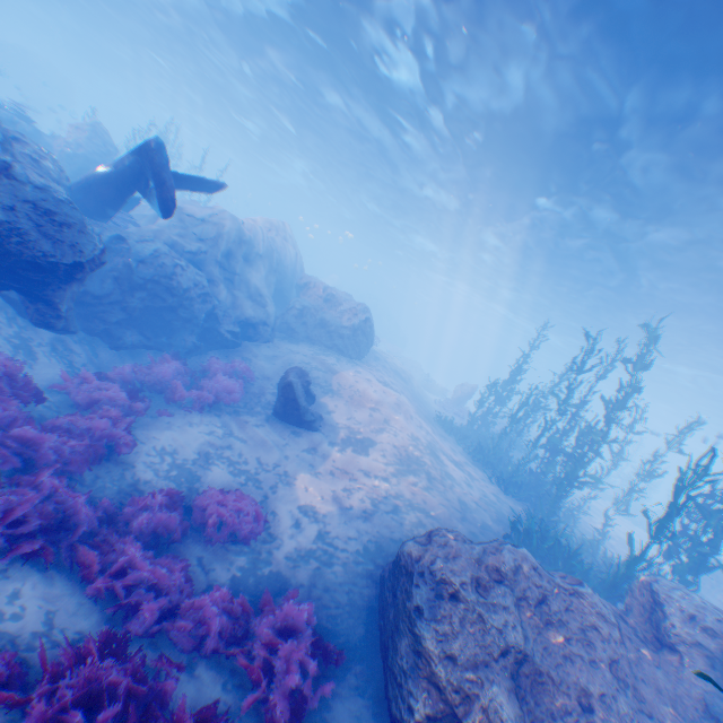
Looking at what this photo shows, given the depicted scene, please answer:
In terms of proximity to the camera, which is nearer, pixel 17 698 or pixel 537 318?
pixel 17 698

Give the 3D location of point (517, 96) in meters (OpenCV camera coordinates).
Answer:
(5.66, -9.59, 13.09)

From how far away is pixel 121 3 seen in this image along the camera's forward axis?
2423 cm

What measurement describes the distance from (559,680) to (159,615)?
19.7 ft

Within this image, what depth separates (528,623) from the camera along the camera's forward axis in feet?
18.9

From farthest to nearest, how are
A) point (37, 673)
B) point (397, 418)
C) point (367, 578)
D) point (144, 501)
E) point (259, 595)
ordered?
point (397, 418) → point (367, 578) → point (144, 501) → point (259, 595) → point (37, 673)

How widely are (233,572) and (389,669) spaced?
10.6 feet

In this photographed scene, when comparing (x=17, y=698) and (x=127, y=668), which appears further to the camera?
(x=127, y=668)

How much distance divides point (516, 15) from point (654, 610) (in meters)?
15.1

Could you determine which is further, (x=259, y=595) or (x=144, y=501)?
(x=144, y=501)

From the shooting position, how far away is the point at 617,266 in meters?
20.3

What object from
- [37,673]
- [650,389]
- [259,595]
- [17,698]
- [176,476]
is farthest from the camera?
[650,389]

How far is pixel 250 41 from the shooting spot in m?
19.6

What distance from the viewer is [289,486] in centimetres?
919

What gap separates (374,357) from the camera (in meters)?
21.4

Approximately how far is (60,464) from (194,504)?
2.52m

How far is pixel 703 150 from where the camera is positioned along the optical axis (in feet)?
36.4

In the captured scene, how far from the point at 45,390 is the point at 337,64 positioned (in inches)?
723

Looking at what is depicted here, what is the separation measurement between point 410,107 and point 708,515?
62.4ft

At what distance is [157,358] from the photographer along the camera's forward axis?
12.4 m

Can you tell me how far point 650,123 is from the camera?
11.2m

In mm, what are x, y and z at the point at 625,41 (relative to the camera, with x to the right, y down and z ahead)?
(6898, -8375, 9453)

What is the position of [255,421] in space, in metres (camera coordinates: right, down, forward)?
(-3.32, 1.90, 11.36)
